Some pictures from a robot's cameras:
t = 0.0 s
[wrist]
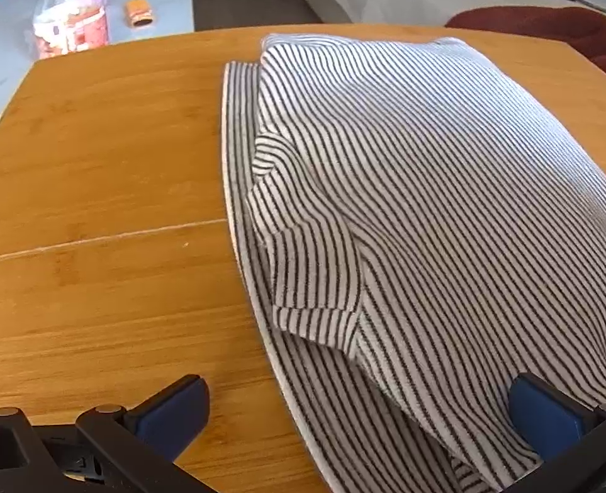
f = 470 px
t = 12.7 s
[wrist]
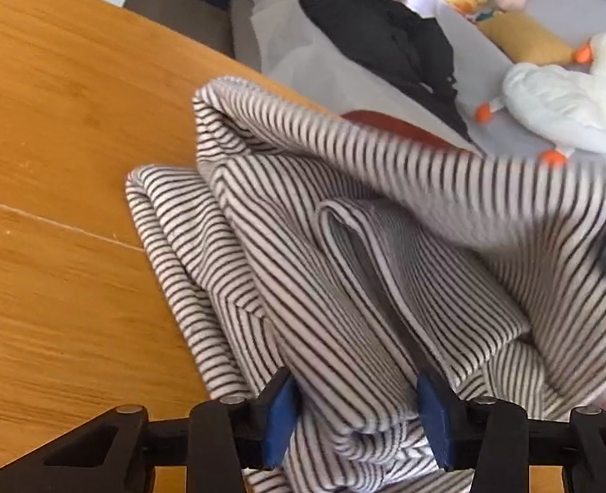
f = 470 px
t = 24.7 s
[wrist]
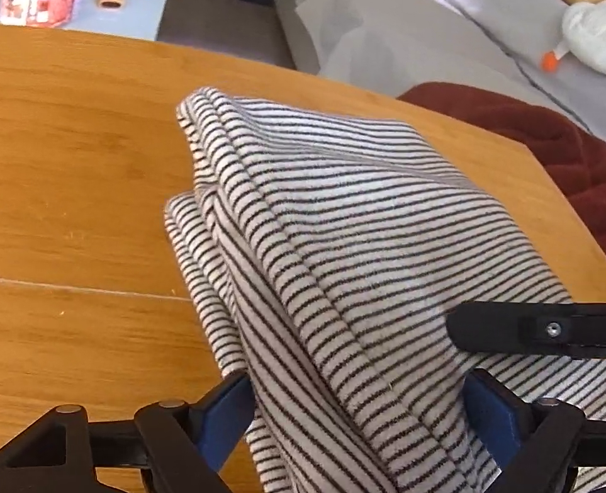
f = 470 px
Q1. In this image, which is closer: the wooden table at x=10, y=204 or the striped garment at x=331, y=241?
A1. Depth-wise, of the wooden table at x=10, y=204 and the striped garment at x=331, y=241, the nearer is the striped garment.

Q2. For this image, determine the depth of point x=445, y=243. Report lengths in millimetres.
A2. From the viewpoint of this photo, point x=445, y=243 is 169 millimetres away.

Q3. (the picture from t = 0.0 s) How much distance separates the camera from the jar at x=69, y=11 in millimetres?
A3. As far as I can tell, the jar at x=69, y=11 is 563 millimetres from the camera.

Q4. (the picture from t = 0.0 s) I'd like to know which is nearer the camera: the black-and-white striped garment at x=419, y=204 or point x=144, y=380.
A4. Out of the black-and-white striped garment at x=419, y=204 and point x=144, y=380, closest to the camera is point x=144, y=380.

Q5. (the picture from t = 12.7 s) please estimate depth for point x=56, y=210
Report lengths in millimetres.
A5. Seen from the camera, point x=56, y=210 lies at a depth of 185 millimetres.

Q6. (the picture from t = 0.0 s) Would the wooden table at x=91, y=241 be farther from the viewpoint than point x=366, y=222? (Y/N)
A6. Y

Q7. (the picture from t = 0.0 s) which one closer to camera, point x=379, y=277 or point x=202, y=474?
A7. From the camera's viewpoint, the closer of point x=379, y=277 and point x=202, y=474 is point x=202, y=474.

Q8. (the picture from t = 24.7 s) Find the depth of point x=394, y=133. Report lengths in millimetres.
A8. The photo places point x=394, y=133 at a depth of 216 millimetres.

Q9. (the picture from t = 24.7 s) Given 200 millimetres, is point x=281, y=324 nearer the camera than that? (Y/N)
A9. Y

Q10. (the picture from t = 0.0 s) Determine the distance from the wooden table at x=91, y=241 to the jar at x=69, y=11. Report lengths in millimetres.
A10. The straight-line distance between the wooden table at x=91, y=241 and the jar at x=69, y=11 is 543 millimetres.

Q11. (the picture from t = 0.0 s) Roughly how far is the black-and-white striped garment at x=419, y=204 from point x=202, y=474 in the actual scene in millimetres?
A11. Going straight from the black-and-white striped garment at x=419, y=204 to point x=202, y=474 covers 135 millimetres.

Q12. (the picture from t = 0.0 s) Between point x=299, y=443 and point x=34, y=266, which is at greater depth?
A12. Of point x=299, y=443 and point x=34, y=266, the one farther from the camera is point x=34, y=266.

